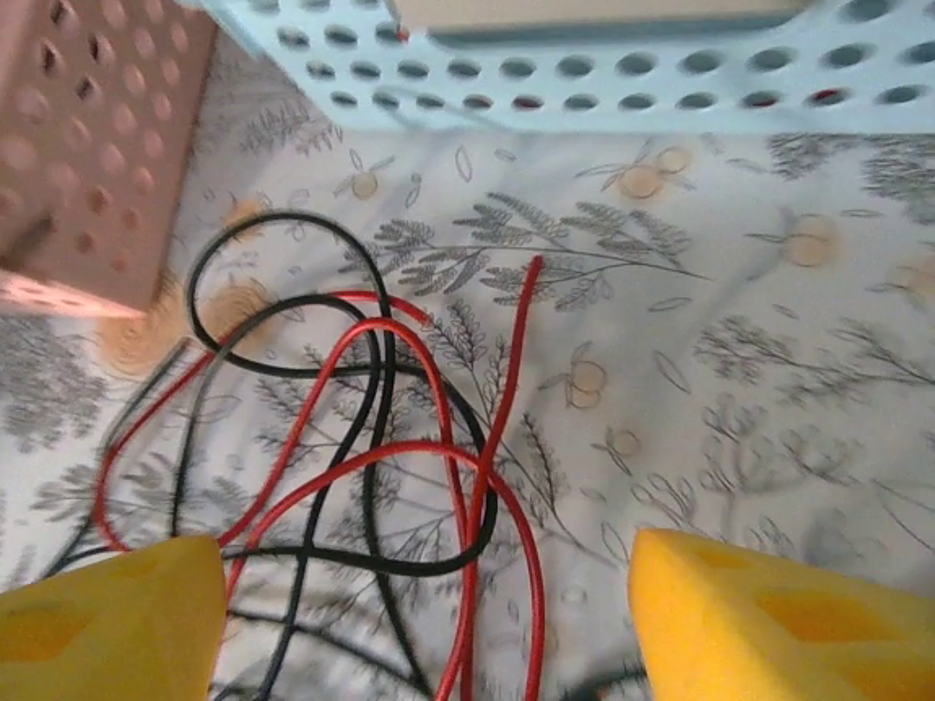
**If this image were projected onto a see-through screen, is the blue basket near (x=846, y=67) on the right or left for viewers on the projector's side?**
Right

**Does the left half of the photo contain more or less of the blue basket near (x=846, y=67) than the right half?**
Less

